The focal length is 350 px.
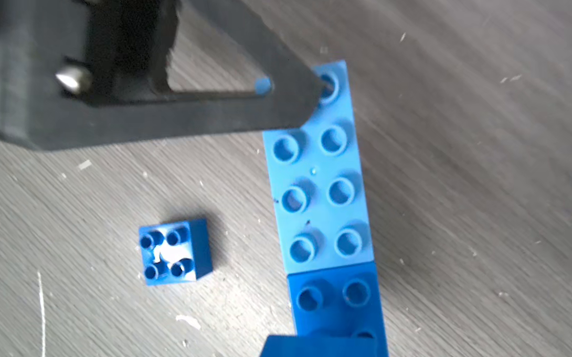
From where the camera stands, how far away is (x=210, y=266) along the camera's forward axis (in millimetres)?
211

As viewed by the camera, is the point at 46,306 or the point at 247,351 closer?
the point at 247,351

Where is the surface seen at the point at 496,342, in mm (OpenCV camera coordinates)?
(112, 81, 167)

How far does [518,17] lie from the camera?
16.8 centimetres

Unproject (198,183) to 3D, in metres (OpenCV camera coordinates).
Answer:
(-0.049, 0.004, 0.217)

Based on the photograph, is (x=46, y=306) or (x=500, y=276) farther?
(x=46, y=306)

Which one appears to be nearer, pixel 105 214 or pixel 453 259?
pixel 453 259

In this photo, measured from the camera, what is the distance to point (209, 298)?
21.5 cm

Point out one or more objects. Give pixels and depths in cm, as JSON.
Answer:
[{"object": "light blue top brick", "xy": [321, 187], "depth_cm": 11.4}]

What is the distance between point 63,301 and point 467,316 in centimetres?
24.9

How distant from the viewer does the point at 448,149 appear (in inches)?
6.96

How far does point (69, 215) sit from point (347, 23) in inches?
7.95

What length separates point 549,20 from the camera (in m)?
0.164

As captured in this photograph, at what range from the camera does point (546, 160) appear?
0.163m

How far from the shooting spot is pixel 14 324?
0.837ft

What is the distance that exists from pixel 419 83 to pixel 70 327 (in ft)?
0.841

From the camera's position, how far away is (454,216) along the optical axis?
175mm

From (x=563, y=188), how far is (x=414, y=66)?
0.096m
